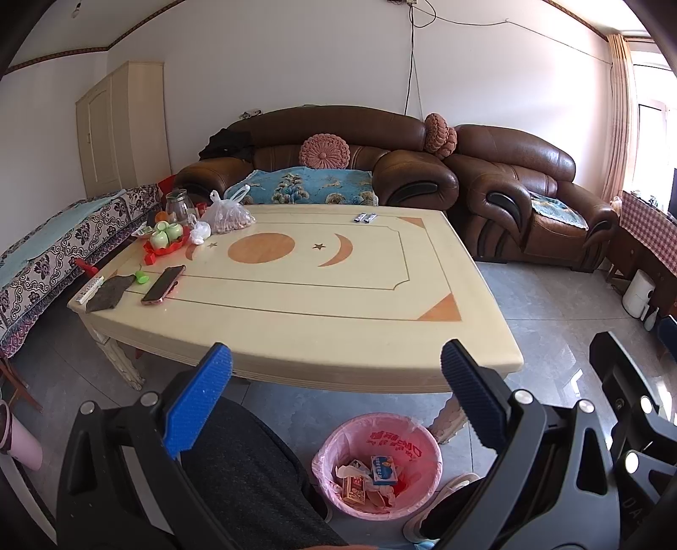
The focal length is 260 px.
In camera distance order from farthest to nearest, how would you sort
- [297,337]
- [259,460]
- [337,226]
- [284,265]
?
[337,226] > [284,265] > [297,337] > [259,460]

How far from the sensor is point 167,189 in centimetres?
200.6

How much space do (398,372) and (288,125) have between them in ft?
6.492

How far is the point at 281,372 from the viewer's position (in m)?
0.437

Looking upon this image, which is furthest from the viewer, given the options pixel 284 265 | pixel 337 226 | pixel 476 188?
pixel 476 188

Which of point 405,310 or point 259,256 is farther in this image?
point 259,256

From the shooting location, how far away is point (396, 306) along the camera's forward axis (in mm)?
538

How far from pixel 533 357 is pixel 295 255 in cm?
109.6

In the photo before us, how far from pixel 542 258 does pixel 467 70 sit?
5.421ft

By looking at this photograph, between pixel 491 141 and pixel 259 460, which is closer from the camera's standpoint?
pixel 259 460

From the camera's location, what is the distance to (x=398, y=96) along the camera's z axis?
69.70 inches

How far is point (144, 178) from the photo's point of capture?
1.992 m

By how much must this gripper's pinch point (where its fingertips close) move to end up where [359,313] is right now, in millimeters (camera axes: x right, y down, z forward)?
(41, 48, 391)

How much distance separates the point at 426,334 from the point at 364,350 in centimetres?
12.6

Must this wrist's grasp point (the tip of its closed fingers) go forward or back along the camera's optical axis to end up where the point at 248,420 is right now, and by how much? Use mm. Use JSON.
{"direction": "forward", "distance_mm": 208}

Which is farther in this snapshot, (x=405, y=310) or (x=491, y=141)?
(x=491, y=141)

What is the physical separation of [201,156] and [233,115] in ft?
2.086

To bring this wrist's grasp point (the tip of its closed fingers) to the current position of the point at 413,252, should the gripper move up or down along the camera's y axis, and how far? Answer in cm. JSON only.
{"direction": "up", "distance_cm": 9.2}

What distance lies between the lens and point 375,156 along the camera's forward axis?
1749 millimetres

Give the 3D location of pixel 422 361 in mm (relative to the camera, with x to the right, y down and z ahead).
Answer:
(145, 154, 415)

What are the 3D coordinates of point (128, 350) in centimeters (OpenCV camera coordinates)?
(-101.4, 37.9, 90.9)

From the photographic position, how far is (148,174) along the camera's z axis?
2.052m

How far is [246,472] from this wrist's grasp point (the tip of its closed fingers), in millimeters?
270

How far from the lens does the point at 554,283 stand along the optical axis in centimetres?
133.1

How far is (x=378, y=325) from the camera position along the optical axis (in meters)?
0.491

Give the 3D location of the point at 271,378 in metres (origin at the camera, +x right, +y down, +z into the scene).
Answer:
(-0.126, 0.199, 0.448)

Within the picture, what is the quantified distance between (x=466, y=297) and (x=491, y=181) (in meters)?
1.084
